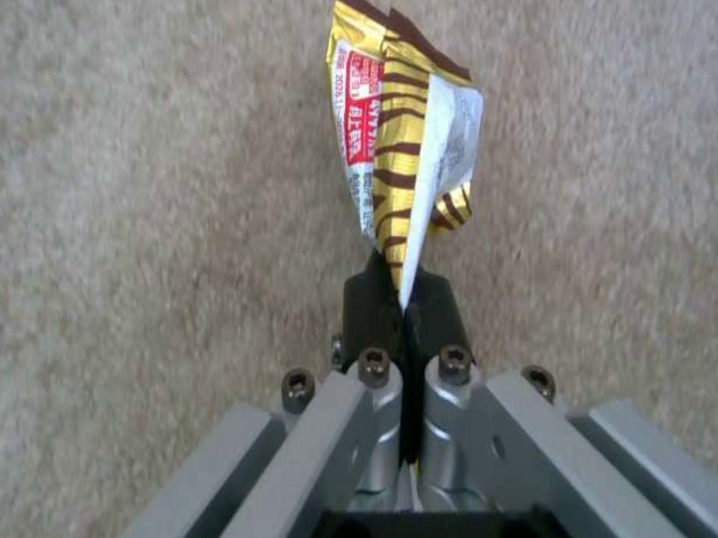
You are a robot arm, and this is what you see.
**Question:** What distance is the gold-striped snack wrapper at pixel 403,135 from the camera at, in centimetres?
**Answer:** The depth is 11.3 centimetres.

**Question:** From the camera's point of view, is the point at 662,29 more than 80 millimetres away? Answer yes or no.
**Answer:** Yes.

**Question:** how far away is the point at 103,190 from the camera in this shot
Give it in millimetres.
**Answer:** 139 millimetres or so.

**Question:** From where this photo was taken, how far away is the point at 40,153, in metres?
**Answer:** The point at 40,153 sits about 0.140 metres away.

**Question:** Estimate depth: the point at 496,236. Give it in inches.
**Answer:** Roughly 5.8 inches from the viewpoint.

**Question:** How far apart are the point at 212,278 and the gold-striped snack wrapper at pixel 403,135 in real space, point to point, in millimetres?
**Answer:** They're about 78 millimetres apart.

